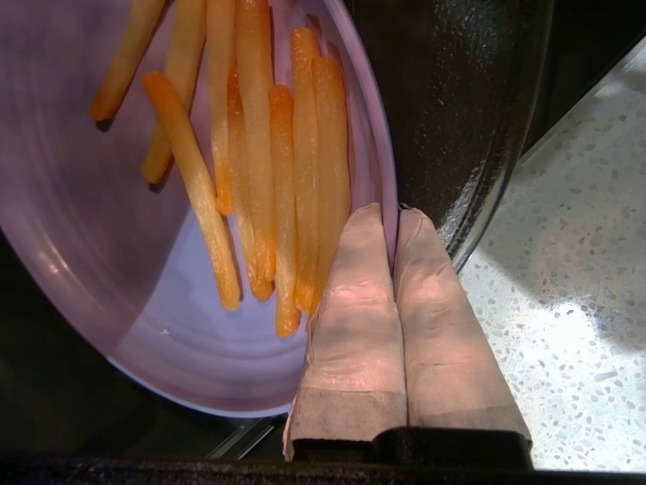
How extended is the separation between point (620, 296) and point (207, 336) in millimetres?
166

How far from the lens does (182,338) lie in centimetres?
18.8

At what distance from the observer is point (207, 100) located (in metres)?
0.161

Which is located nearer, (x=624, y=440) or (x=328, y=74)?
(x=328, y=74)

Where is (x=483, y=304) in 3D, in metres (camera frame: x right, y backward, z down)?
(0.071, -0.189, 0.027)

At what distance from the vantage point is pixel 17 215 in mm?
191

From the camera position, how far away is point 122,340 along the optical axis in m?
0.192

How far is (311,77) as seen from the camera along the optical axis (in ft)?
0.436

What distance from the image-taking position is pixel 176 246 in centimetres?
19.2

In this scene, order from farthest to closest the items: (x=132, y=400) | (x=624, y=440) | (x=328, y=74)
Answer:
1. (x=132, y=400)
2. (x=624, y=440)
3. (x=328, y=74)

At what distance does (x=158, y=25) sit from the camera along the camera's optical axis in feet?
0.551

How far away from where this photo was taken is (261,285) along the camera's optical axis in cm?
16.1

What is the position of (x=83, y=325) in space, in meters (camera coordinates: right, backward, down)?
(-0.103, -0.192, 0.036)

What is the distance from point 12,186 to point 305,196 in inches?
5.37

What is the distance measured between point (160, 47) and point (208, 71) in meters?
0.031

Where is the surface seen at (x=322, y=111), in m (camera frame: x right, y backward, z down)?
(0.000, -0.131, -0.039)

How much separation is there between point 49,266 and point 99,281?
0.021 metres

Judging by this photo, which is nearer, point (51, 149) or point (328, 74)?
point (328, 74)

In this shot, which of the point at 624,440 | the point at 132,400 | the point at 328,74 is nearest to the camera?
the point at 328,74

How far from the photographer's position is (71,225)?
7.77 inches

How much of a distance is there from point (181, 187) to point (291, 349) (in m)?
0.083

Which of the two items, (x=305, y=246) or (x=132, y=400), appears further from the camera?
(x=132, y=400)

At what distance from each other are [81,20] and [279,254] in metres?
0.124
